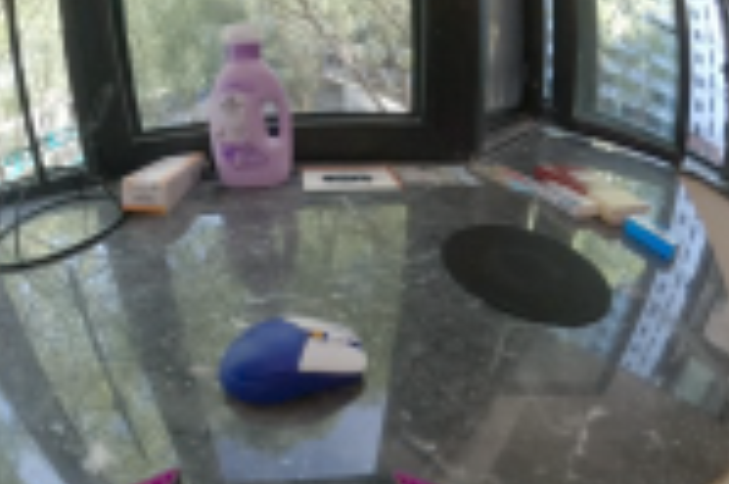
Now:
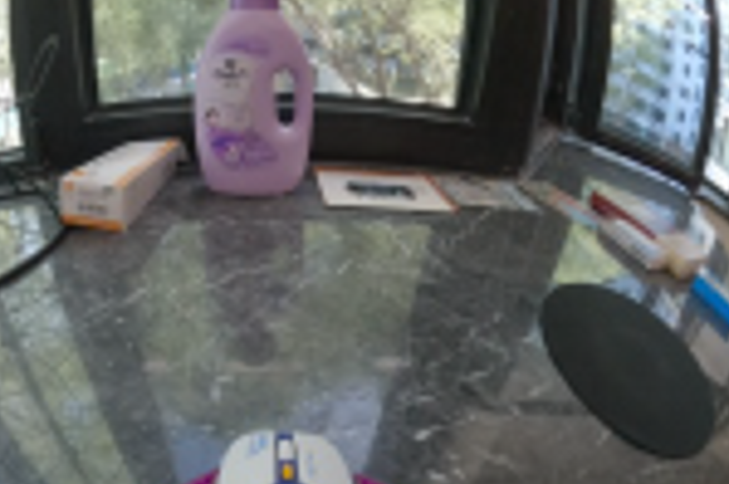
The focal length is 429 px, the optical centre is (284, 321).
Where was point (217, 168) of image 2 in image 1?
[228, 170]
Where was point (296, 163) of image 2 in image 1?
[282, 164]
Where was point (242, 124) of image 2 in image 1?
[242, 139]
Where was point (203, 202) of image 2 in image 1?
[220, 194]
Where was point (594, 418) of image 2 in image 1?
[470, 295]
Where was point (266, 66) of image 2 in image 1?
[255, 99]
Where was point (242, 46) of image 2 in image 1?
[237, 86]
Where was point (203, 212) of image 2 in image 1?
[220, 201]
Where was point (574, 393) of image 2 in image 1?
[457, 282]
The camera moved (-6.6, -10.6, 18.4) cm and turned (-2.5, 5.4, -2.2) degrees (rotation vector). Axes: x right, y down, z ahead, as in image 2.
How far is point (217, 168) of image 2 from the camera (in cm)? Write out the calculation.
In image 1: (228, 170)
Lens distortion: too large to triangulate
Estimated depth ≈ 44.9 cm
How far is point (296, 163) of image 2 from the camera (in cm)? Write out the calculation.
In image 1: (282, 164)
Lens distortion: too large to triangulate
Estimated depth ≈ 45.8 cm
